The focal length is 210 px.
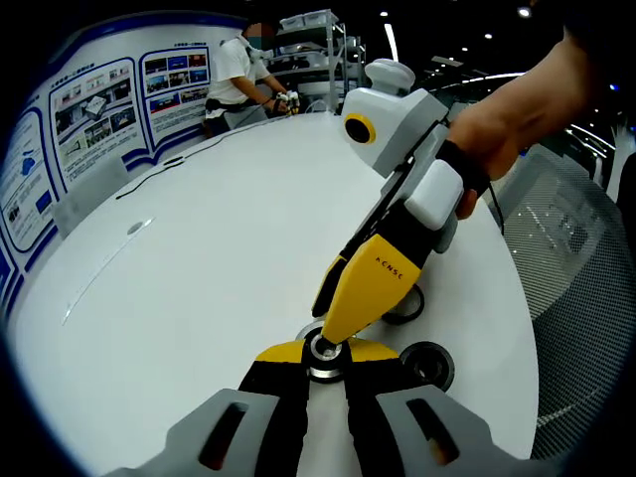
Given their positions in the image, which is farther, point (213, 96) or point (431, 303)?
point (213, 96)

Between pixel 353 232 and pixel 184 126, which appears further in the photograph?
pixel 184 126

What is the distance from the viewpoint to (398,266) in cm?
9.2

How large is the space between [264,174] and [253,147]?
27.8 centimetres

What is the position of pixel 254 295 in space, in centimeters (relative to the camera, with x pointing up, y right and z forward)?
(-4.6, -5.9, 17.6)

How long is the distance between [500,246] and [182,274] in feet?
1.274

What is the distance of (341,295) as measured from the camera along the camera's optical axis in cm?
9.8

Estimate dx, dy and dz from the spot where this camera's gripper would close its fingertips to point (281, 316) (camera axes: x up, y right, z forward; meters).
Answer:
(0.000, -0.036, 0.044)

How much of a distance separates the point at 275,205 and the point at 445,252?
0.755ft

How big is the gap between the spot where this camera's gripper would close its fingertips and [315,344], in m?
0.009

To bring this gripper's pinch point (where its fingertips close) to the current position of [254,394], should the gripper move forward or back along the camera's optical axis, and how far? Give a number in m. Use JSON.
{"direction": "back", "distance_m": 0.060}

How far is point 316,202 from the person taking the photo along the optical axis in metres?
0.293

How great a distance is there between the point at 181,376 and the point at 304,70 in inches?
95.31

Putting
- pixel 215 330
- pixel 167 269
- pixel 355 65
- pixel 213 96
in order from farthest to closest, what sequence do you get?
pixel 355 65 > pixel 213 96 > pixel 167 269 > pixel 215 330

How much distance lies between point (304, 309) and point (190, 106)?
2.573 m

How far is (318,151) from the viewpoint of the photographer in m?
0.492

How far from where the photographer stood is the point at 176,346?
0.132 m

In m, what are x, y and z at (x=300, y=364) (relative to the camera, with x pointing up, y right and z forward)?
(-0.051, -0.009, 0.078)

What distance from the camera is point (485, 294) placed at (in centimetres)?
15.5

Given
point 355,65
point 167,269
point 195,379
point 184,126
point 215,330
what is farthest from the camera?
point 355,65

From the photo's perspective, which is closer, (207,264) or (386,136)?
(386,136)

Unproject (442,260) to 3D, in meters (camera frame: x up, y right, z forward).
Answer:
(-0.018, 0.125, 0.193)

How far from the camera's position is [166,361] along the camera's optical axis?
120 mm

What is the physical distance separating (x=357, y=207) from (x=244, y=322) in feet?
0.657

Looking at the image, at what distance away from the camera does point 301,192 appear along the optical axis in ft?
1.050

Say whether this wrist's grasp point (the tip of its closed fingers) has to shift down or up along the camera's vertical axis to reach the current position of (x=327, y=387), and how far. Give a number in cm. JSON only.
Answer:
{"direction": "down", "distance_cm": 3.6}

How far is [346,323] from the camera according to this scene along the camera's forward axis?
3.80 inches
